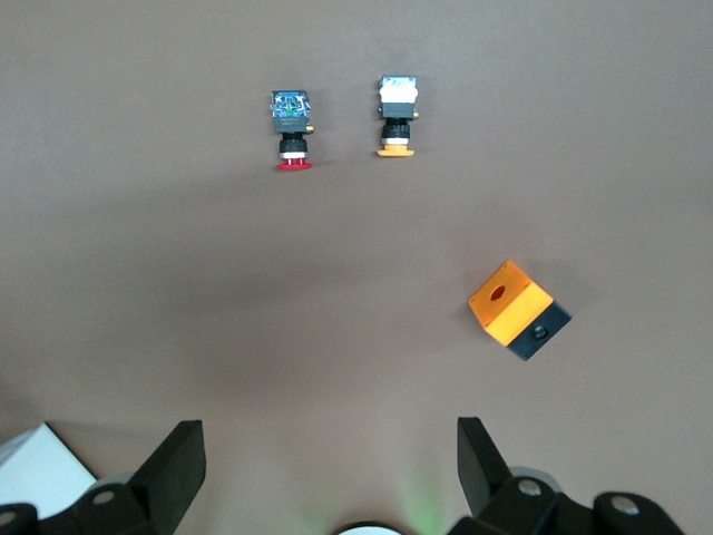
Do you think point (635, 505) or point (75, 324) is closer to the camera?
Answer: point (635, 505)
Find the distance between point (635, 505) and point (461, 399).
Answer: 51 cm
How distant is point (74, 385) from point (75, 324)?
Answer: 9 cm
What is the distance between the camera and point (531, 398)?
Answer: 58 cm
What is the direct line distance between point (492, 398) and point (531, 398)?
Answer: 5 cm
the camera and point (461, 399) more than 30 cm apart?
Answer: yes
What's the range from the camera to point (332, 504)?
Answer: 64 cm
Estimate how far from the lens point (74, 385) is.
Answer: 56 cm
